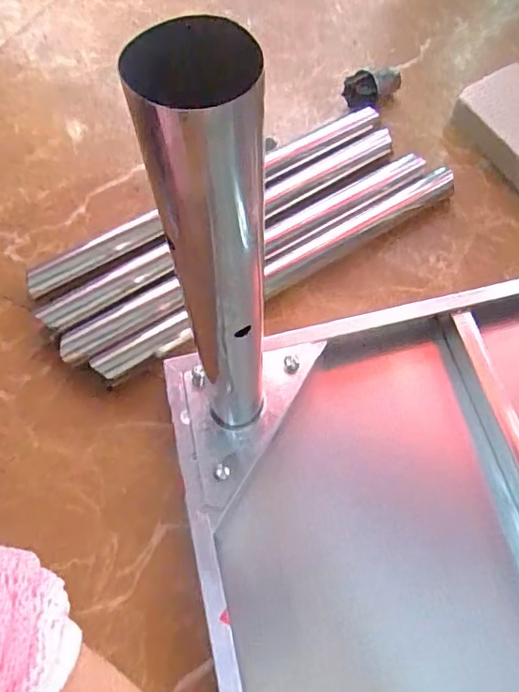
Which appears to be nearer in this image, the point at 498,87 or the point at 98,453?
the point at 98,453

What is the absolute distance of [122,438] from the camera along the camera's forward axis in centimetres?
46.6

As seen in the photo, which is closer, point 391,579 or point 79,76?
point 391,579

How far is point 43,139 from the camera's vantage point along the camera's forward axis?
576mm

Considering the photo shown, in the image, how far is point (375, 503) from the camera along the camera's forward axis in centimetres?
48.5

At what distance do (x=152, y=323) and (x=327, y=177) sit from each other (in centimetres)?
21.8

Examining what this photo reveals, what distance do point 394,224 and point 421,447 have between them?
20.4cm

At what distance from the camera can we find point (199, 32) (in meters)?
0.147

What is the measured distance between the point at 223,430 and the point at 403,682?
0.234m

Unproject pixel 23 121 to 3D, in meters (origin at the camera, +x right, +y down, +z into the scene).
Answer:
(-0.244, -0.234, 0.584)

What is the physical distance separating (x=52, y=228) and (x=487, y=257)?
41.0 cm

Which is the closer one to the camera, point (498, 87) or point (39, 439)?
point (39, 439)

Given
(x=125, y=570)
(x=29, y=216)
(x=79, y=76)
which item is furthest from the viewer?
(x=79, y=76)

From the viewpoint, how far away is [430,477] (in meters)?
0.480

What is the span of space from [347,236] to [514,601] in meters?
0.322

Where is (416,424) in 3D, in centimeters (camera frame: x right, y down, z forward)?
(13.6, 6.7, 48.9)

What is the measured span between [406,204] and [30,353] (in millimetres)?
362

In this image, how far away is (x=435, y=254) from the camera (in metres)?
0.515

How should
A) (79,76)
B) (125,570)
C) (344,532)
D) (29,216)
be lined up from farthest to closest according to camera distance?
(79,76) > (29,216) > (344,532) > (125,570)

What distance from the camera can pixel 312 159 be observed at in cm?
53.8

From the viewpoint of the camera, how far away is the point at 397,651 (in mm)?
453

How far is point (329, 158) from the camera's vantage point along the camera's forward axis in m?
0.540

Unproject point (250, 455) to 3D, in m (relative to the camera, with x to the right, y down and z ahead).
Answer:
(-0.006, 0.077, 0.415)
